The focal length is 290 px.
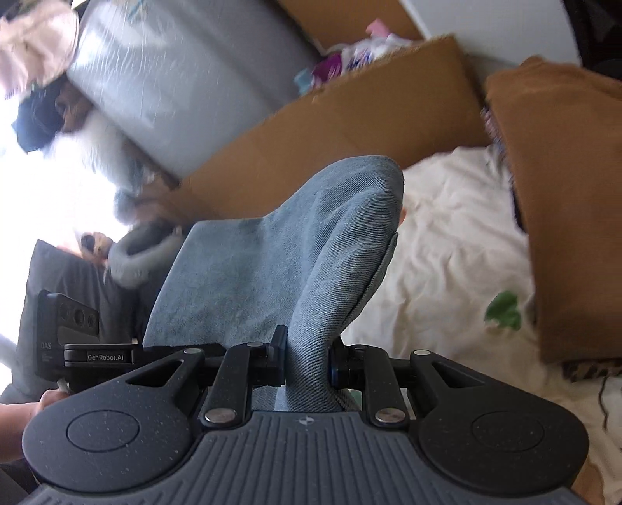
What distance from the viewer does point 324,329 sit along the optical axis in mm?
107

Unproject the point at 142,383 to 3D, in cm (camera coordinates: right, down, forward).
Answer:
(-4.7, 3.1, 6.9)

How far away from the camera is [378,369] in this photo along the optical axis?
82mm

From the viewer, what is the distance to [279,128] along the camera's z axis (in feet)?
1.682

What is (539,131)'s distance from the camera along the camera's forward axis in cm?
18.4

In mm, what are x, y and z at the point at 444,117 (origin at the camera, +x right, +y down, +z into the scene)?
(204, -232, 368)

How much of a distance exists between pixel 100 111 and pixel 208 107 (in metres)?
0.412

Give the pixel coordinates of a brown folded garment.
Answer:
[563, 194]

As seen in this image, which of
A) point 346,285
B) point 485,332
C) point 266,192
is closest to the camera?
point 346,285

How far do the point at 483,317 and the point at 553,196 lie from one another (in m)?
0.150

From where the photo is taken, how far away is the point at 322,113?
1.476 feet

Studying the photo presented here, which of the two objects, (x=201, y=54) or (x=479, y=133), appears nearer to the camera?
(x=479, y=133)

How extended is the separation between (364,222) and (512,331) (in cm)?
23.4

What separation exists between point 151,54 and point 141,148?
0.326 m

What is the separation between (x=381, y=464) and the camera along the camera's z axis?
4.5 centimetres

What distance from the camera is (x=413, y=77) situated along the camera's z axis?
33.1 centimetres

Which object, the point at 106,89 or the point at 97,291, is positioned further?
the point at 97,291

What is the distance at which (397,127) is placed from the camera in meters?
0.419
